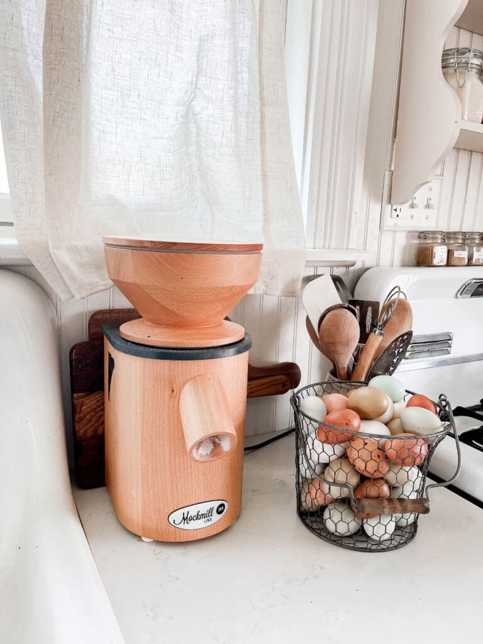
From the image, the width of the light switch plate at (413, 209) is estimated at 13 centimeters.
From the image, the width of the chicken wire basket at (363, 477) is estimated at 19 centimeters.
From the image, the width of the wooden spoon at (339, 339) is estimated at 6 centimeters.
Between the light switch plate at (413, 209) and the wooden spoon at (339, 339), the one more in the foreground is the wooden spoon.
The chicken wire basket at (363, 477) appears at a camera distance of 84 centimeters.
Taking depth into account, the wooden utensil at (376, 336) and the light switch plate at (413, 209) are 41 centimeters apart.
